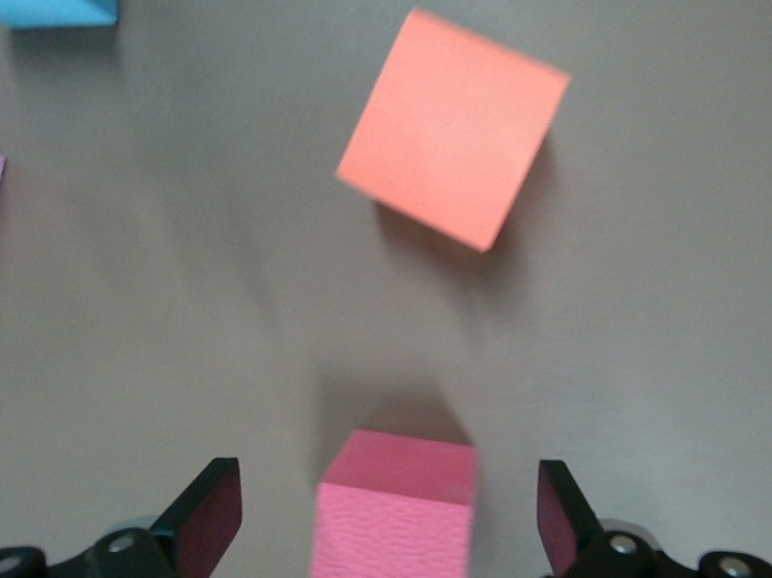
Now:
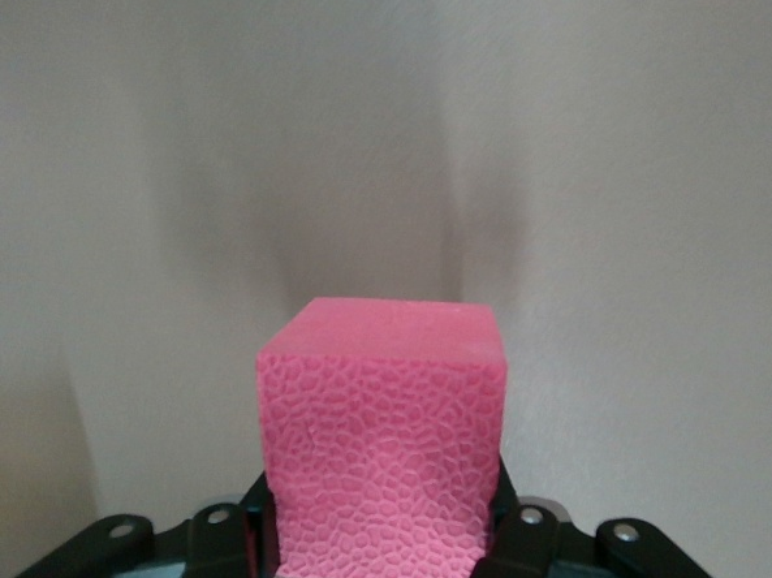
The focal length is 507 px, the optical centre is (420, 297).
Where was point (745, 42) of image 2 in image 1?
[602, 339]
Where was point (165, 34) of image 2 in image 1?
[184, 435]
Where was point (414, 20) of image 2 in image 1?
[351, 385]
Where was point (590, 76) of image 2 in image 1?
[492, 392]
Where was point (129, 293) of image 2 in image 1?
out of view
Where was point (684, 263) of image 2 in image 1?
[618, 512]
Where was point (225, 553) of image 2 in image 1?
on the gripper
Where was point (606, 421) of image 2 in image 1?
out of view
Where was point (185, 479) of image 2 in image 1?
out of view
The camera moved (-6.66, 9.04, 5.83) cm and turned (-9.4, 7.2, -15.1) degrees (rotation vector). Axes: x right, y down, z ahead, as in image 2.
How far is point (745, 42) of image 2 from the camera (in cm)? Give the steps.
Match in image 1: (602, 339)
Lens distortion: small
With the camera's turn undone = (602, 339) rotated by (9.4, -7.2, 15.1) degrees = (527, 292)
Disparity in y = 292 − 42 = 250 px
Pixels from centre = 292 − 297 = -5 px
Depth = (focal length × move down − pixels from centre × move ahead) / disparity = (507 × 9.04 − (-5) × 5.83) / 250 = (4583.28 − (-29.15)) / 250 = 4612.43 / 250 = 18.4 cm
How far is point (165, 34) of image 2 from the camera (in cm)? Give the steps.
Match in image 1: (184, 435)
Lens distortion: small
With the camera's turn undone = (184, 435) rotated by (9.4, -7.2, 15.1) degrees = (89, 279)
Disparity in y = 279 − 34 = 245 px
Pixels from centre = 279 − 297 = -18 px
Depth = (focal length × move down − pixels from centre × move ahead) / disparity = (507 × 9.04 − (-18) × 5.83) / 245 = (4583.28 − (-104.94)) / 245 = 4688.22 / 245 = 19.1 cm
